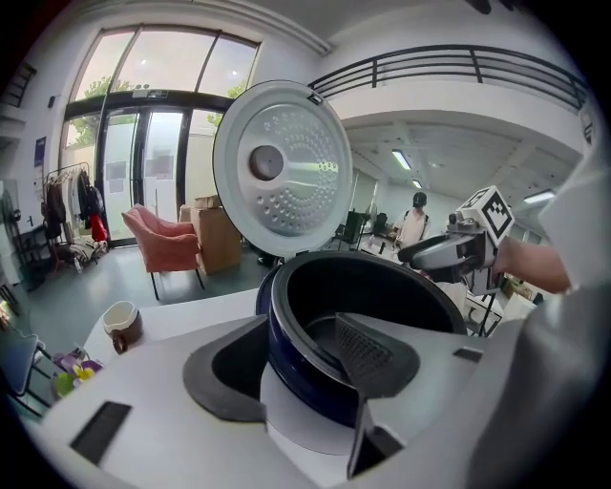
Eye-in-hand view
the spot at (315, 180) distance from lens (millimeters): 239
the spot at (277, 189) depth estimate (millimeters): 192
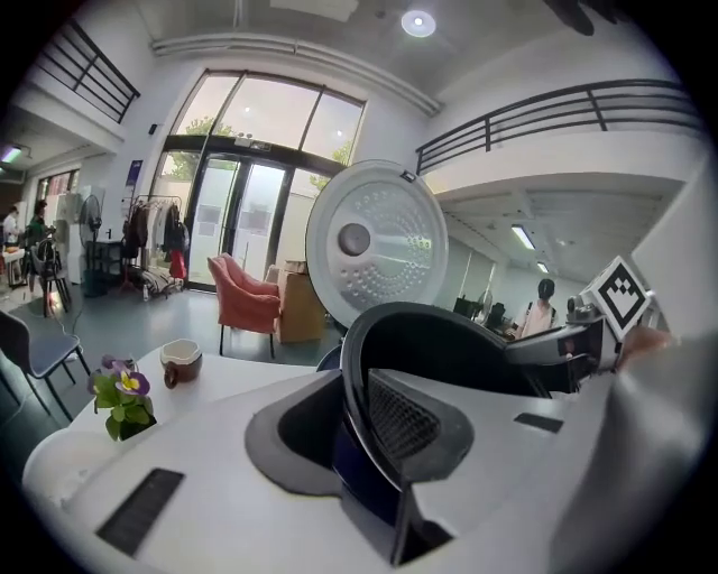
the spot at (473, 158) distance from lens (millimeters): 1606
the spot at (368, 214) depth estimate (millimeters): 233
